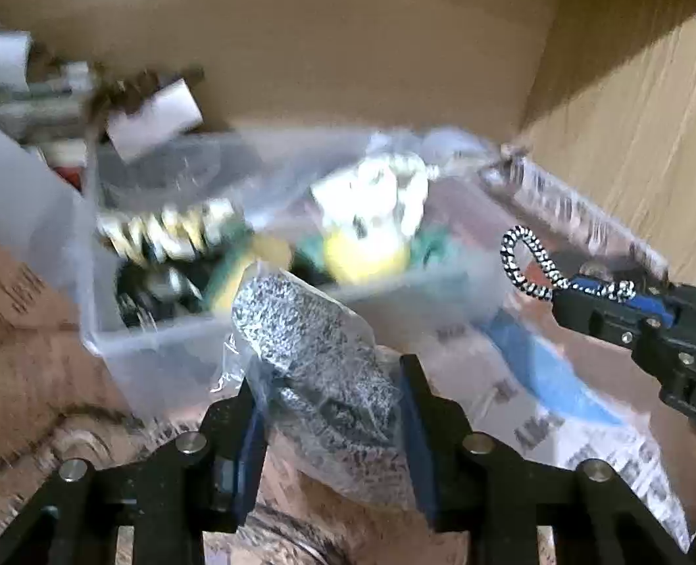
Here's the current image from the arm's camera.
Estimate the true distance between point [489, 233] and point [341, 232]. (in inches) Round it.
5
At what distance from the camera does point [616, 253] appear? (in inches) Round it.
16
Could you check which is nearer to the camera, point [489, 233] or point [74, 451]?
point [74, 451]
